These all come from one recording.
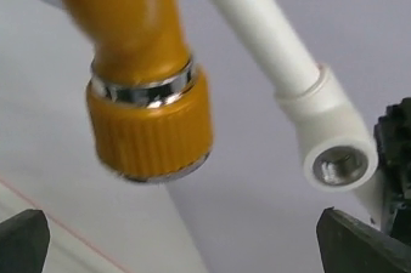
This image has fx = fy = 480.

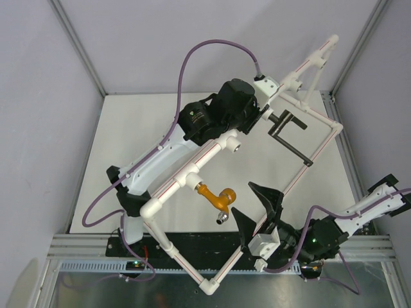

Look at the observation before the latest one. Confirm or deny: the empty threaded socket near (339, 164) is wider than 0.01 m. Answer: yes
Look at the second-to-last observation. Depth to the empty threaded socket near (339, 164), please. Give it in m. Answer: The empty threaded socket near (339, 164) appears at a camera distance of 0.26 m.
